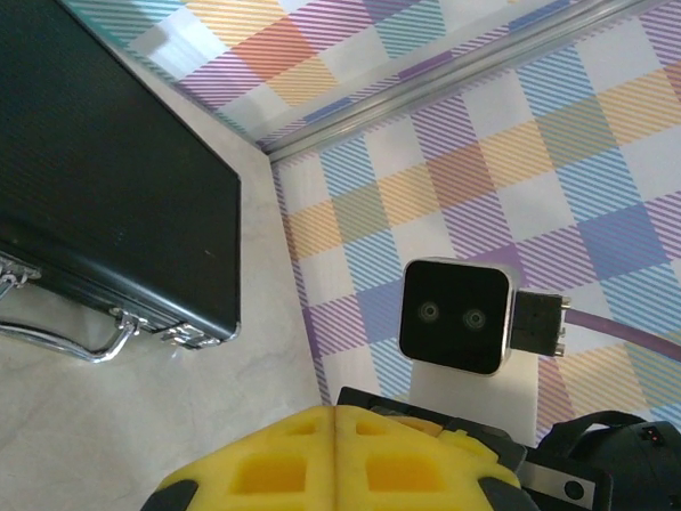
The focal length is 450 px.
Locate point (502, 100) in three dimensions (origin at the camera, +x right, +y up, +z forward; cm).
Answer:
(25.9, 24.7, 72.2)

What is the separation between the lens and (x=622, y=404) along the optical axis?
60.5 centimetres

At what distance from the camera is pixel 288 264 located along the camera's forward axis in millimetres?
731

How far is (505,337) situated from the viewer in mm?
168

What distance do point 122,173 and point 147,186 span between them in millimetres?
26

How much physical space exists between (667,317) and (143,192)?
0.66 m

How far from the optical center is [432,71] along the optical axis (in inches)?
29.02

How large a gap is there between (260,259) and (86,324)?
320mm

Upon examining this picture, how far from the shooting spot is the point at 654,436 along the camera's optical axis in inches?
8.15

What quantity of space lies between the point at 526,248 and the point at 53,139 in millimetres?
611

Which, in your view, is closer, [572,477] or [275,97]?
[572,477]

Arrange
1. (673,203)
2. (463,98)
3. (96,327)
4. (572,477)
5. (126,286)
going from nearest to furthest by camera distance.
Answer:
(572,477), (126,286), (96,327), (673,203), (463,98)

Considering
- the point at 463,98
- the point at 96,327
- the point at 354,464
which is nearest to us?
the point at 354,464

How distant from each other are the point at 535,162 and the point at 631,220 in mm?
156

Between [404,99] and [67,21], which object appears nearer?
[67,21]

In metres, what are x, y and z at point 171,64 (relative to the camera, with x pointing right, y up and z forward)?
(-0.219, 0.248, 0.577)

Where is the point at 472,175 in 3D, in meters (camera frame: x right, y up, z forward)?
(0.212, 0.129, 0.722)

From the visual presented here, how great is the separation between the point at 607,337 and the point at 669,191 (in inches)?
8.61

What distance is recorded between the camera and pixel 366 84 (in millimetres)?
738

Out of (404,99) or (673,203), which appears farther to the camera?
(404,99)

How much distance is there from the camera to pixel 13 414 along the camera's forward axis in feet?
0.90

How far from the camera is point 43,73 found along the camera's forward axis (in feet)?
0.97

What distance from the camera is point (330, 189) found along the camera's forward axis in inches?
31.84
